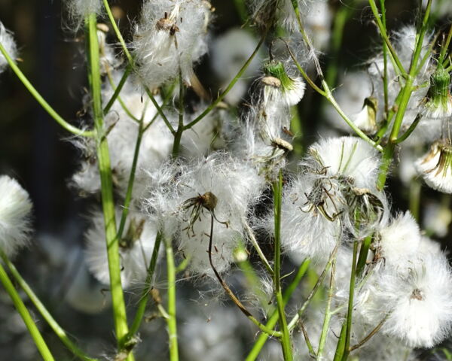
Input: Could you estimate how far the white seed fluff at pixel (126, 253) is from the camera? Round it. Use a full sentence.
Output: As far as I can tell, the white seed fluff at pixel (126, 253) is 28 cm from the camera.
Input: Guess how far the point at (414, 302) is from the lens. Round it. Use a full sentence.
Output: Relative to the camera, the point at (414, 302) sits at a depth of 24 cm.
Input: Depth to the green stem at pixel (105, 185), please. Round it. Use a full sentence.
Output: From the lens, the green stem at pixel (105, 185) is about 26 cm away.
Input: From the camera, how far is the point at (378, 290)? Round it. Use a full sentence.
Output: The z-distance from the camera to the point at (378, 290) is 24 cm.
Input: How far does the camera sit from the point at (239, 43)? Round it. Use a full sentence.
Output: The point at (239, 43) sits 33 cm from the camera.
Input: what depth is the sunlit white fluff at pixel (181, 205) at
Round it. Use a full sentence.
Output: The sunlit white fluff at pixel (181, 205) has a depth from the camera of 23 cm.
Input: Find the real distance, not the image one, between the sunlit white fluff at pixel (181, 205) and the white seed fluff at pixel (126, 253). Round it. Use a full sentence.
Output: From the sunlit white fluff at pixel (181, 205) to the white seed fluff at pixel (126, 253) it is 5 cm.
